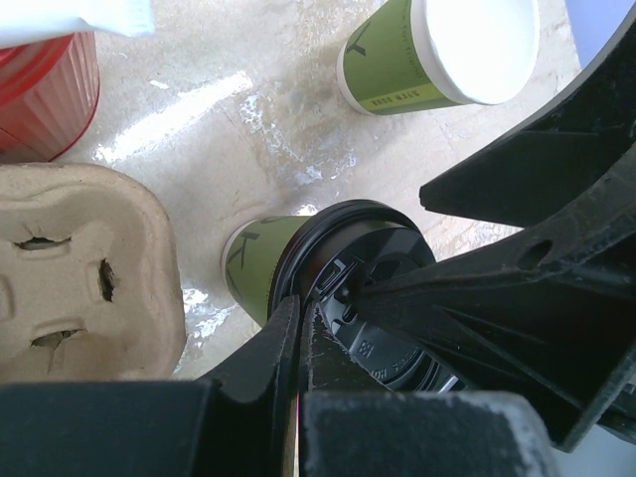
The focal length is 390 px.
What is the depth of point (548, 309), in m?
0.099
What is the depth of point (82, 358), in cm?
17.0
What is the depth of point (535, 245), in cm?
9.2
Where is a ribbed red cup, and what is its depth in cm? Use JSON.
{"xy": [50, 79], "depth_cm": 10.6}
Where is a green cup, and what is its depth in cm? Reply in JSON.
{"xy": [422, 54], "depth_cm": 19.9}
